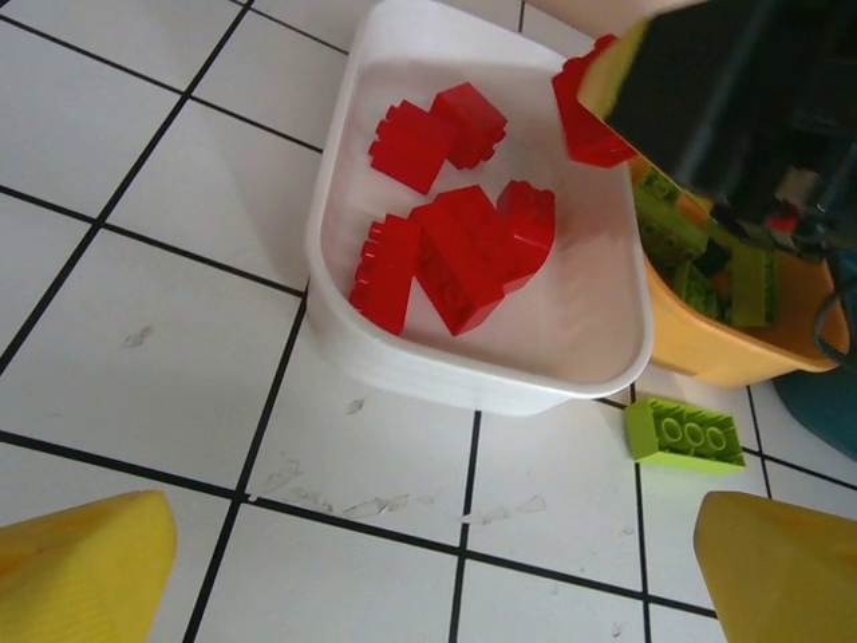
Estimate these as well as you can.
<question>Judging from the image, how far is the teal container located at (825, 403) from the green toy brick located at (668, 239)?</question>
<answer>Approximately 5.8in.</answer>
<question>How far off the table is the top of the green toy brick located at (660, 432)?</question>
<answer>Its top is 0.9in up.</answer>
